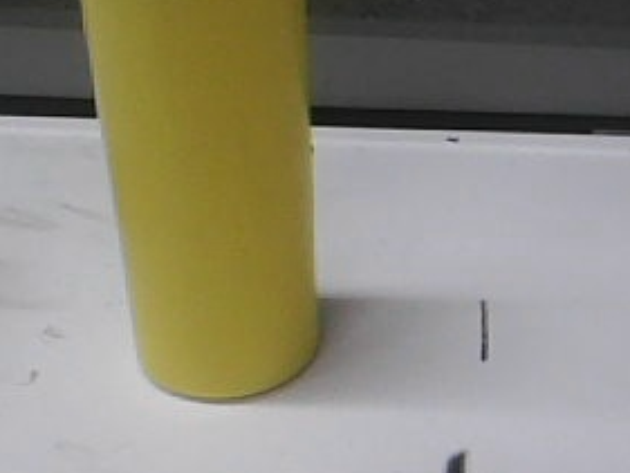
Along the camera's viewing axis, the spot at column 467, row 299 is 41.8 cm out.
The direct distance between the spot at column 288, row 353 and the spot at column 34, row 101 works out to 25.4 cm.
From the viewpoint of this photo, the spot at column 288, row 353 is 36.9 cm away.
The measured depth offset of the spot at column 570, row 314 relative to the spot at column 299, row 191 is 6.1 cm.
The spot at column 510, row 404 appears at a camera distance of 36.4 cm.
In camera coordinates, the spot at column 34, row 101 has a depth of 56.2 cm.
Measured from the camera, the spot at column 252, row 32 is 30.5 cm away.
